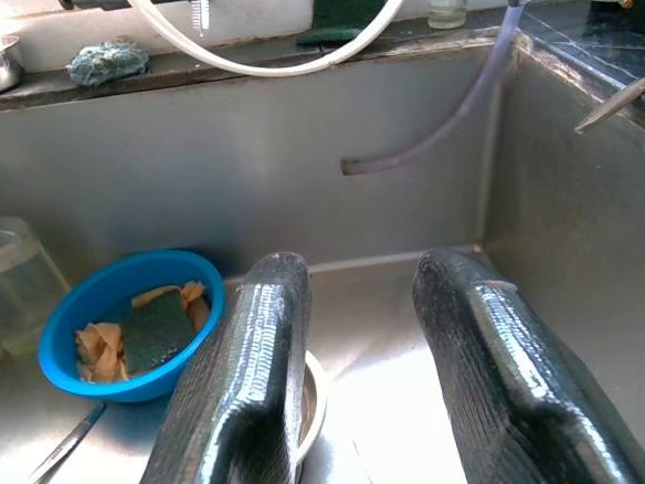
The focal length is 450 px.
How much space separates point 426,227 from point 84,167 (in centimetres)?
32.9

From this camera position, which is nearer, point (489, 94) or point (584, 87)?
point (584, 87)

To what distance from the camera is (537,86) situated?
11.87 inches

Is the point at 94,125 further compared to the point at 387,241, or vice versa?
the point at 387,241

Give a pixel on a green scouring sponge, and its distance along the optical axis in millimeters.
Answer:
(129, 326), 417 millimeters

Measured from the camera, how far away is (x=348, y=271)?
467 mm

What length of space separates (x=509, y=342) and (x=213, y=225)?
0.401 metres

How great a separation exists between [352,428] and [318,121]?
9.92 inches

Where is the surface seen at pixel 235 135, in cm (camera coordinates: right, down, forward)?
(-7.6, -9.3, 38.0)

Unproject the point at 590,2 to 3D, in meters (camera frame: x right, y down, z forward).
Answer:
(0.216, -0.193, 0.341)

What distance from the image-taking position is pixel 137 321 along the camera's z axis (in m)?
0.421

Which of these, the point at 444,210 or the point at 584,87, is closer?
the point at 584,87

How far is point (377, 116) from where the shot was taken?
1.229 ft

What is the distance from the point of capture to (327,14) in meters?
0.366

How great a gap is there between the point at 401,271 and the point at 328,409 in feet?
0.548

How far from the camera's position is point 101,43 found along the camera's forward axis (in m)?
0.367

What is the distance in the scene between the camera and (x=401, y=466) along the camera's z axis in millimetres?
312

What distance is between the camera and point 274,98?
362 mm
